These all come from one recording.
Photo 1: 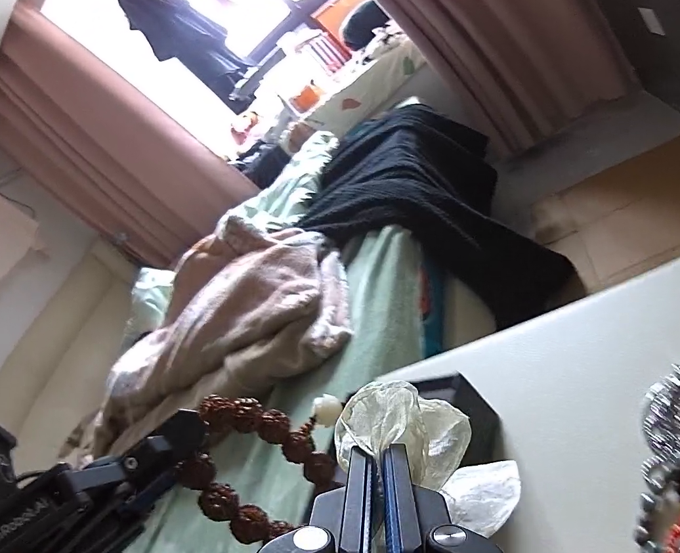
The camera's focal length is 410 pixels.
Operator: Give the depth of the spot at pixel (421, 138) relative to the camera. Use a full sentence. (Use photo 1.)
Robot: The spot at pixel (421, 138) has a depth from the camera of 1.02 meters.
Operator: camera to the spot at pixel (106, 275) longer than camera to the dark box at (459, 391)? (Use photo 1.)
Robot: Yes.
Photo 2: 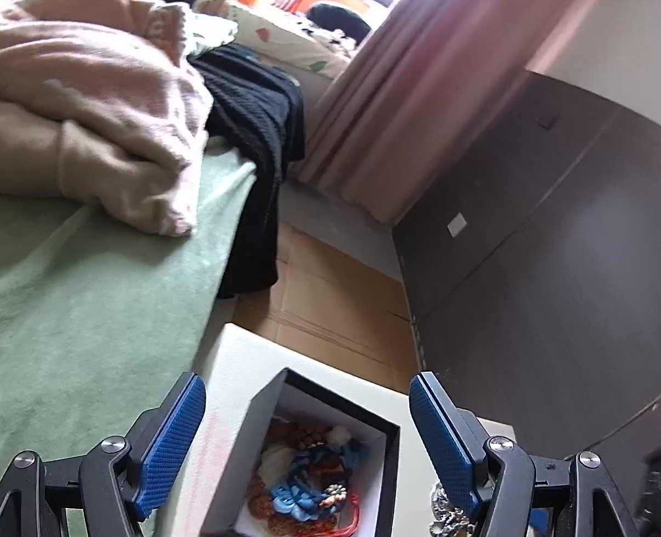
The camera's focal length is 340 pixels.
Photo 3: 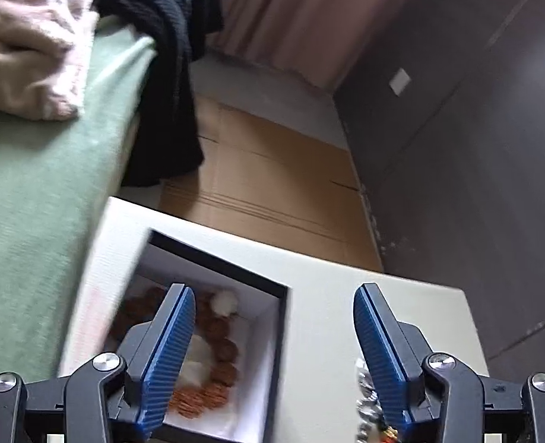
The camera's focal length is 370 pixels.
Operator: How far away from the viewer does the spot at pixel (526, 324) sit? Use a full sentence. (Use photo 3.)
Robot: Measured from the camera, the spot at pixel (526, 324) is 0.61 meters away.
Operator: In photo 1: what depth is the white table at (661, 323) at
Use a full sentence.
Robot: Along the camera's viewing axis, the white table at (661, 323) is 0.20 meters out.
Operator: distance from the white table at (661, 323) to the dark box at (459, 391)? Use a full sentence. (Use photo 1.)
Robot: Taking depth into account, the white table at (661, 323) and the dark box at (459, 391) are 0.15 meters apart.
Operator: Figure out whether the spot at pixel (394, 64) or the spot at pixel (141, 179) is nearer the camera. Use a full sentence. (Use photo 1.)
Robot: Between the spot at pixel (141, 179) and the spot at pixel (394, 64), the one more in the foreground is the spot at pixel (394, 64).
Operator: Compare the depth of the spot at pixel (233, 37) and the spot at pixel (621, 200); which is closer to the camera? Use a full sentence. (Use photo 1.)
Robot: Between the spot at pixel (621, 200) and the spot at pixel (233, 37), the nearer to the camera turns out to be the spot at pixel (621, 200).
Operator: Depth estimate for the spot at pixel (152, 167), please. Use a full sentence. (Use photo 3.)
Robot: The camera sees the spot at pixel (152, 167) at a depth of 0.82 meters.
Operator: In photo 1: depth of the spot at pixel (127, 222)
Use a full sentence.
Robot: The camera sees the spot at pixel (127, 222) at a depth of 2.10 meters.
